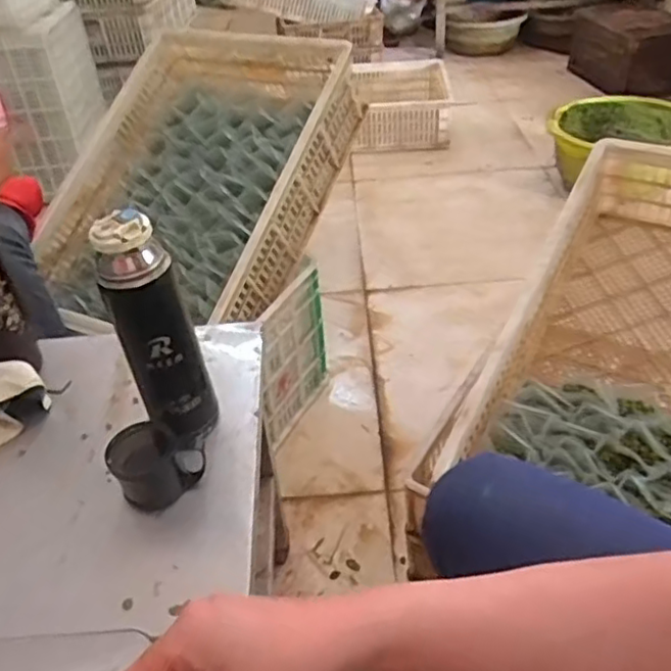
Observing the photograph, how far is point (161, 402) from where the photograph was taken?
625 mm

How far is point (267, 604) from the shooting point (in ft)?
1.189

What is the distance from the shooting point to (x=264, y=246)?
1121 millimetres

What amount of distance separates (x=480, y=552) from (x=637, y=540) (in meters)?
0.134

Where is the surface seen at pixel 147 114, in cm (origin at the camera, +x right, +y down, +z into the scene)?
(-38.6, -45.3, 135.9)

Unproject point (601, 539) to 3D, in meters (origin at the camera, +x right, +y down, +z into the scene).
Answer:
(0.231, 0.177, 0.576)

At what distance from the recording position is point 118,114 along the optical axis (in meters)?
1.332

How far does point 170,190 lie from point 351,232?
807mm

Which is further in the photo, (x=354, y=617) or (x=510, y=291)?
(x=510, y=291)

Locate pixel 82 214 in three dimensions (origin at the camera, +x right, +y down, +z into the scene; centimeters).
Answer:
(-49.6, -23.6, 130.1)

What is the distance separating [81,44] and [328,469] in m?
1.776

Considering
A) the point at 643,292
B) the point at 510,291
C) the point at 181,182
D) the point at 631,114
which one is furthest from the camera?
the point at 631,114

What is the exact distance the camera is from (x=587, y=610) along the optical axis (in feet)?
1.137

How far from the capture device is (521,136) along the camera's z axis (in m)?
2.402

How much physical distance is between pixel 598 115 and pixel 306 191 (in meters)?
1.261

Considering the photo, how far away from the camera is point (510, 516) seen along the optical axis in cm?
59.0

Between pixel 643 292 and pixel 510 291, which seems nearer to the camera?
pixel 643 292

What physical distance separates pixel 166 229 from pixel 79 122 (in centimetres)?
112.3

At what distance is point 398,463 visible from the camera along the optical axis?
3.995ft

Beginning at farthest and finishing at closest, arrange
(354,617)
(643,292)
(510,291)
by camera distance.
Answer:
1. (510,291)
2. (643,292)
3. (354,617)

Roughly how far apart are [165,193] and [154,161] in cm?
12.0

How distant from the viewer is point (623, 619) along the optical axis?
1.131 ft

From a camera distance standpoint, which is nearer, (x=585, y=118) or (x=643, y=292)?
(x=643, y=292)
